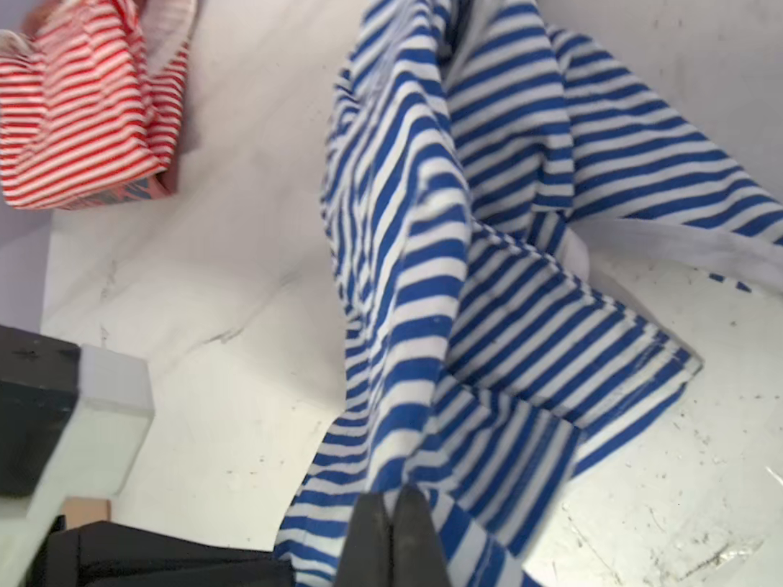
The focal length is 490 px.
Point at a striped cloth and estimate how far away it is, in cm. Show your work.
Pixel: (497, 137)
Edge pixels: (279, 533), (660, 100)
Size in the image = √((660 − 279)² + (533 − 100)²) = 577 px
Real size ≈ 23.2 cm
Distance from the camera = focal length × real size ÷ size in the image = 490 × 23.2 ÷ 577 = 19.7 cm
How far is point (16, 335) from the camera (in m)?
0.135
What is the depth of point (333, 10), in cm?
32.9
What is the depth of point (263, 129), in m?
0.364
